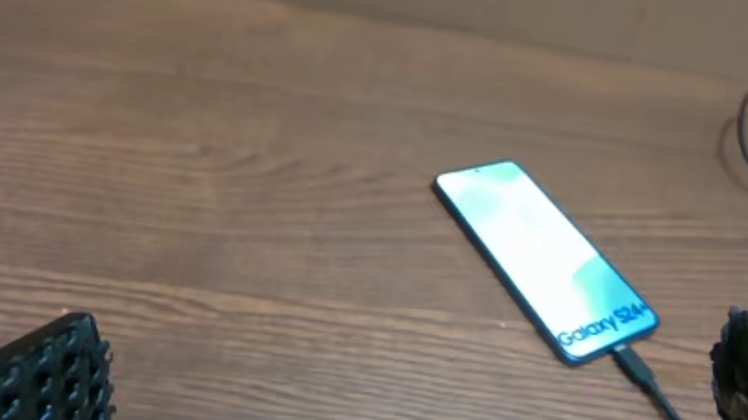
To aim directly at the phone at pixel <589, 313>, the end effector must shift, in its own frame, down.
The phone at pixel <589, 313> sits 0.292 m from the gripper's fingertips.
